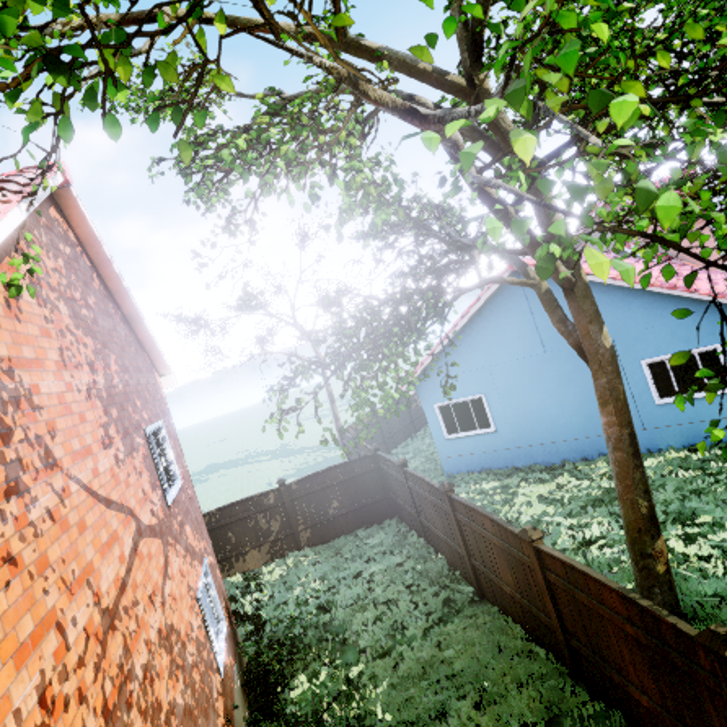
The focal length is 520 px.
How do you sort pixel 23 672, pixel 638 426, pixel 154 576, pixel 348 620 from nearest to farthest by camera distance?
pixel 23 672 < pixel 154 576 < pixel 348 620 < pixel 638 426

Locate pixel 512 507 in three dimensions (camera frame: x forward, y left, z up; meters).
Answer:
(15.96, -4.22, -4.11)

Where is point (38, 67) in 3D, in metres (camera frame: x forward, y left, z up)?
(2.02, 1.39, 1.26)

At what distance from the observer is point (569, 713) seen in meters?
8.13

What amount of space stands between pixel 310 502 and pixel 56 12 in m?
16.5

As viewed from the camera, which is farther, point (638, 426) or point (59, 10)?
point (638, 426)

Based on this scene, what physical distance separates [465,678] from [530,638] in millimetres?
1456

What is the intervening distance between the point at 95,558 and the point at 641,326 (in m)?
16.2

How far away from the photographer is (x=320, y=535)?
17.6 m

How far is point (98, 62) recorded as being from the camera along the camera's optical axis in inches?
87.3

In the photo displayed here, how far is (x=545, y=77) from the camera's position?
1.92 metres

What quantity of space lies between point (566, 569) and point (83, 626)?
6.37 m

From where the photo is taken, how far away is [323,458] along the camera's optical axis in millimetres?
31804

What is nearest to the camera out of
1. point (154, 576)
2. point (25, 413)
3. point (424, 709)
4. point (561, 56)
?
point (561, 56)

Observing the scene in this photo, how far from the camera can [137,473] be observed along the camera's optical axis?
7.47m

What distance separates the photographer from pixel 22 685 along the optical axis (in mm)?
3192

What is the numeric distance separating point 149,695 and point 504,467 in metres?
16.1

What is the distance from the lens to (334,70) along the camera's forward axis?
345 cm

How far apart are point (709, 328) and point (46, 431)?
17.0m

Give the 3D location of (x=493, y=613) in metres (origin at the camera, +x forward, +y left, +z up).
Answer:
(11.40, -2.58, -5.08)

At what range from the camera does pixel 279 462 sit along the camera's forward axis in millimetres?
35055

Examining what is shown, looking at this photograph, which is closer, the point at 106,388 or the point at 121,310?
the point at 106,388

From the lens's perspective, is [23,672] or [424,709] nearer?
[23,672]
